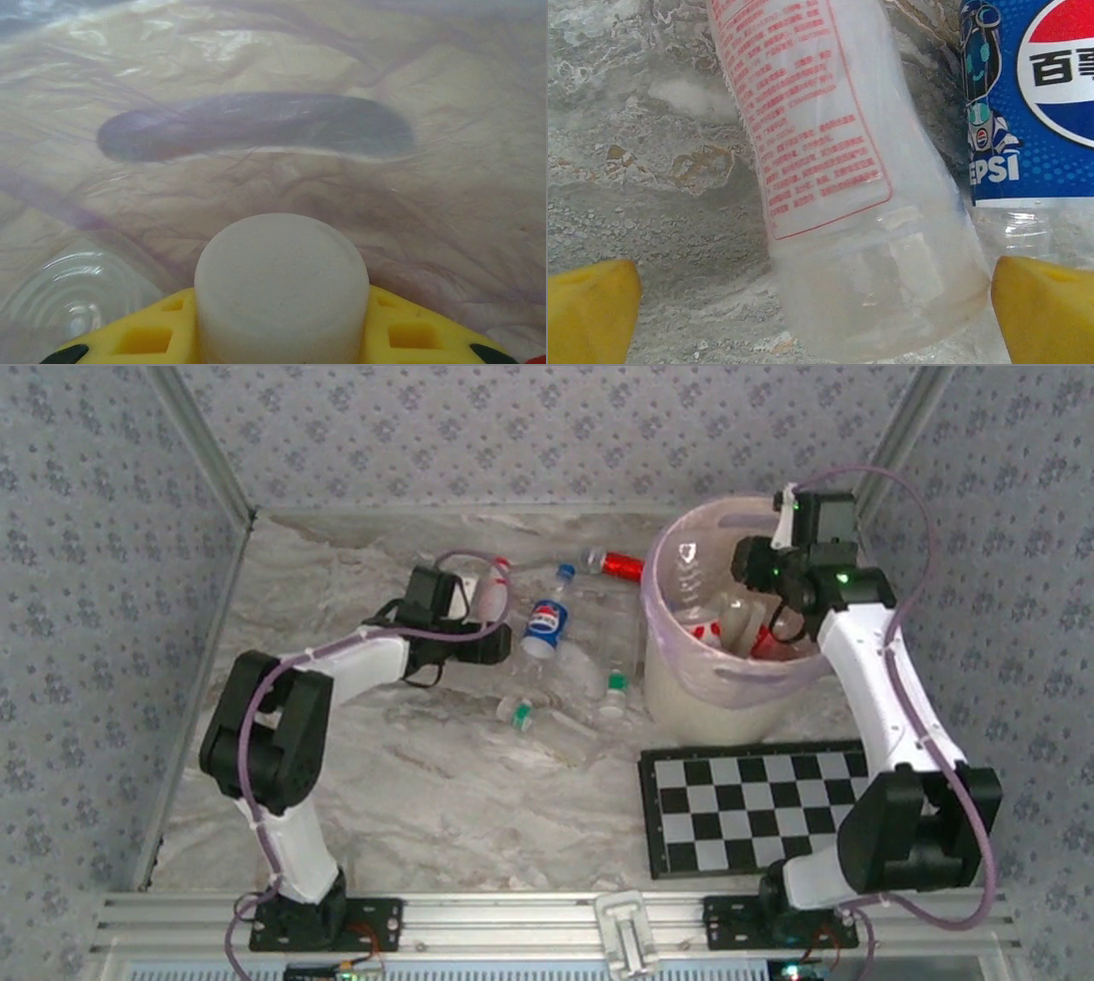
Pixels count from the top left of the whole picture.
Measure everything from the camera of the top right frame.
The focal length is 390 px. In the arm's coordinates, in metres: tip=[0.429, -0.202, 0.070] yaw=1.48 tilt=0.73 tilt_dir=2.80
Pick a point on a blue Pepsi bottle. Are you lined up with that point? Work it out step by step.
Blue Pepsi bottle: pixel (1044, 83)
Spot straight below the gripper: (783, 265)
Error right in the image ≈ 0.067 m
Error up in the image ≈ 0.053 m
Image right, in the arm's axes = (cos(yaw), sin(yaw)) = (cos(1.48), sin(1.48)) = (0.091, 0.996)
Image up, in the arm's axes = (-sin(yaw), cos(yaw)) = (-0.996, 0.091)
Move = error right * image right + error up * image up = 0.067 * (0.091, 0.996) + 0.053 * (-0.996, 0.091) = (-0.047, 0.072) m
Target = tip + move = (0.429, -0.202) + (-0.047, 0.072) = (0.382, -0.130) m
Length of the move = sqrt((-0.047)^2 + 0.072^2) = 0.086 m
Lined up (within 0.02 m)? 0.086 >= 0.02, so no
